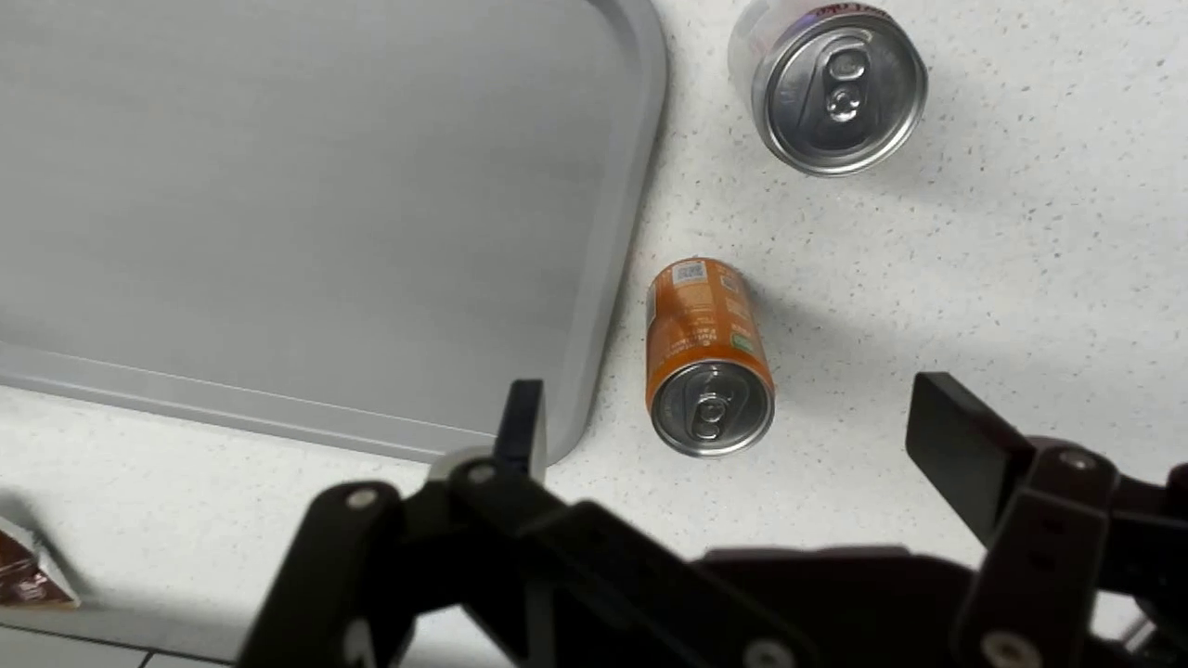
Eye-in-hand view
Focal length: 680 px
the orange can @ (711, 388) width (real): 5.2cm
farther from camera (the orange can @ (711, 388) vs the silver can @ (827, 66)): the orange can
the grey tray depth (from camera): 35.7cm
